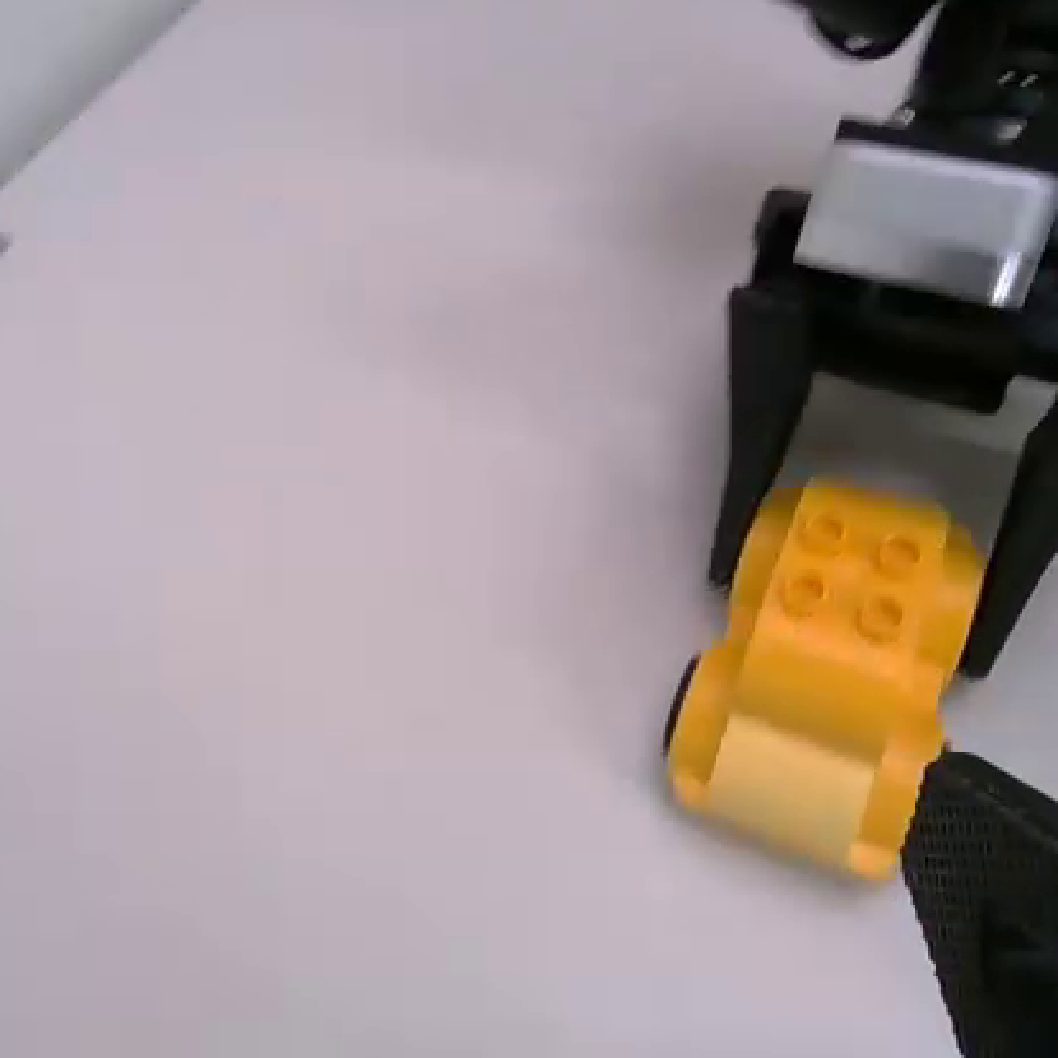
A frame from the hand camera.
Input: Need the yellow car's length. In centimetres, please. Just the number.
Output: 8.8
